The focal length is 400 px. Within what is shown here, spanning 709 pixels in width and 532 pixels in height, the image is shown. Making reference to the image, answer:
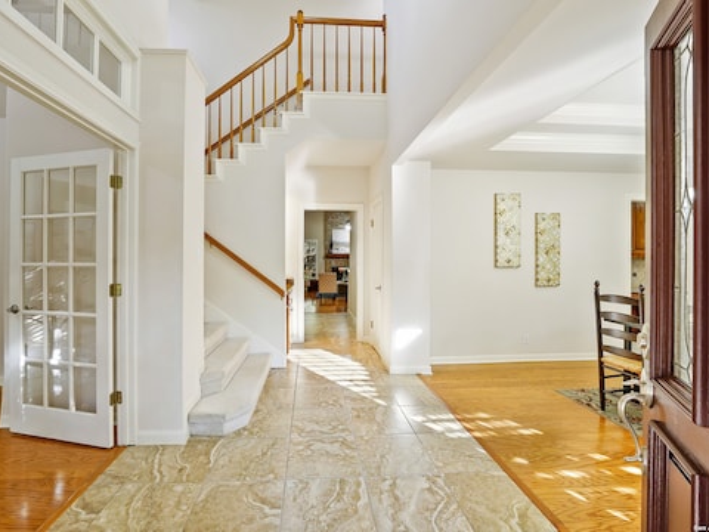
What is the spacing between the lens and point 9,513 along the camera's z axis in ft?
6.02

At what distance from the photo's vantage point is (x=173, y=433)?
2.54m

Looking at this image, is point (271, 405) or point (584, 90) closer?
point (584, 90)

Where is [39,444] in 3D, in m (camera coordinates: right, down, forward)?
(-2.10, 1.18, 2.48)

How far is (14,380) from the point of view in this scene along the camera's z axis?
2.58 meters

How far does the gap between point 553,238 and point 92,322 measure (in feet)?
15.9

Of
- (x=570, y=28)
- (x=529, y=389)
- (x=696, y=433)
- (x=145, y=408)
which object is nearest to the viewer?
(x=696, y=433)

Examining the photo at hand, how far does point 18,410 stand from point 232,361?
1.54 m

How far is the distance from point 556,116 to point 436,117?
131 cm

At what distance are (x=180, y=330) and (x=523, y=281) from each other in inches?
158

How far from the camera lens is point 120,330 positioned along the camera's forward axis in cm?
246

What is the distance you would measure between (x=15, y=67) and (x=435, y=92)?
237 centimetres

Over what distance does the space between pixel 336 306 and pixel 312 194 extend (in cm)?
431

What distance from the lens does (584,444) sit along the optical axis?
276 centimetres

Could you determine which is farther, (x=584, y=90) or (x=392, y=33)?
(x=392, y=33)

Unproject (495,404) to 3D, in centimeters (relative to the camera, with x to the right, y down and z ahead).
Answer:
(120, 119, 348)

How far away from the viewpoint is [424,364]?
433 centimetres

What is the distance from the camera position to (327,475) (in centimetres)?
224

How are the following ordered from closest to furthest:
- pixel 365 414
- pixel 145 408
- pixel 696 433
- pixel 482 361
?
pixel 696 433, pixel 145 408, pixel 365 414, pixel 482 361

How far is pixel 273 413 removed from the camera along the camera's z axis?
10.3ft

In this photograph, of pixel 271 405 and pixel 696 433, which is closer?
pixel 696 433

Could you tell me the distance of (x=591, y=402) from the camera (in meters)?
3.54

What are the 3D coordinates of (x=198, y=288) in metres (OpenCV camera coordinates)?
(-1.18, 0.17, 2.90)
